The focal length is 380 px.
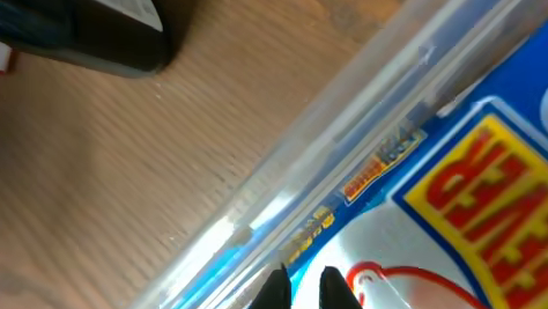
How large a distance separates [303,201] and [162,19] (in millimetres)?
106

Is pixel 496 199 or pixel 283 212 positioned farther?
pixel 283 212

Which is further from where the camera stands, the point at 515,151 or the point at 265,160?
the point at 265,160

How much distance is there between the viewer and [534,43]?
9.6 cm

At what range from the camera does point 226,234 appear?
0.547 ft

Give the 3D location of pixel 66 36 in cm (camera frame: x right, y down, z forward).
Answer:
(-6.6, -3.8, 12.5)

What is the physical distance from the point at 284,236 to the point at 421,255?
0.201 ft

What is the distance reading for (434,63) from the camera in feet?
0.446

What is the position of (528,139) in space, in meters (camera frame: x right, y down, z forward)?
(0.070, -0.004, 0.097)

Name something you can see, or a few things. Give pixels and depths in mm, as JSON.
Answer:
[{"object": "tray wall", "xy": [296, 162], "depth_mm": 155}]

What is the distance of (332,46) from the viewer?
15.0 centimetres

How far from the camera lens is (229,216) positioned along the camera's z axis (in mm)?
166

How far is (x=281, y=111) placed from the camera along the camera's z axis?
0.157m

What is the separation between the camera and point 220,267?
0.550ft

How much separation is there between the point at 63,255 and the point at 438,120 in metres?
0.192

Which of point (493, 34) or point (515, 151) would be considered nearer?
point (515, 151)

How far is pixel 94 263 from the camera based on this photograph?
0.631ft

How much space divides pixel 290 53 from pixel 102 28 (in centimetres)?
6.9
